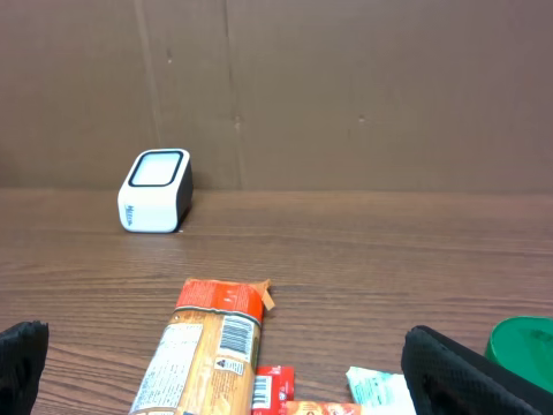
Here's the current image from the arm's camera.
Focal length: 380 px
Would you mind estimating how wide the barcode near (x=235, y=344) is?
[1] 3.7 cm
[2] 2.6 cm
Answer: [2] 2.6 cm
